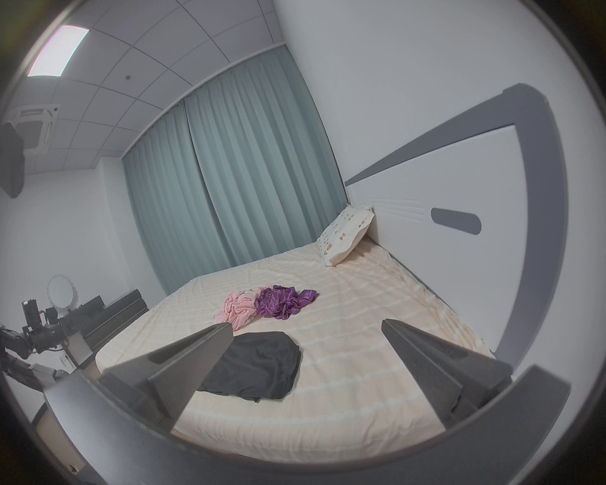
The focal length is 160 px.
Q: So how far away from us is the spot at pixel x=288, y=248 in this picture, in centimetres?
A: About 193.5cm from the camera.
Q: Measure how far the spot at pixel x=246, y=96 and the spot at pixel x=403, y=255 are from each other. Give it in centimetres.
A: ~231.8cm
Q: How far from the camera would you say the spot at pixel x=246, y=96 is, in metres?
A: Maybe 1.508m.
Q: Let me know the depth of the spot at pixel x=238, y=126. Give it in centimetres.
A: Close to 161.9cm.
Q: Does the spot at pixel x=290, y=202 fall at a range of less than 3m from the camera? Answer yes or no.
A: Yes
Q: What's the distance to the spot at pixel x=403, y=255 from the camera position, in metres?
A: Estimated at 0.595m.
